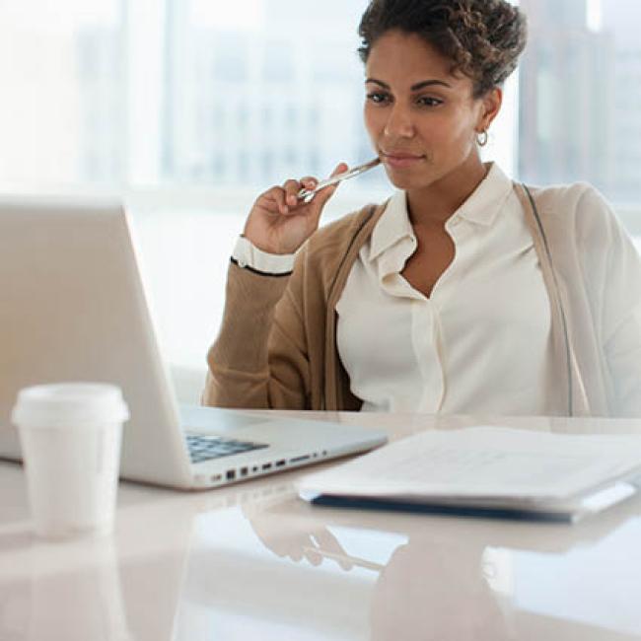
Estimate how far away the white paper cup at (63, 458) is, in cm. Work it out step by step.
Edge pixels: (67, 383), (67, 536)
Actual span: about 10.7 cm
Span in the image = 536 - 383 = 153 px
Focal length: about 2190 px
Depth = focal length * actual span / span in the image = 2190 * 10.7 / 153 = 153.2 cm
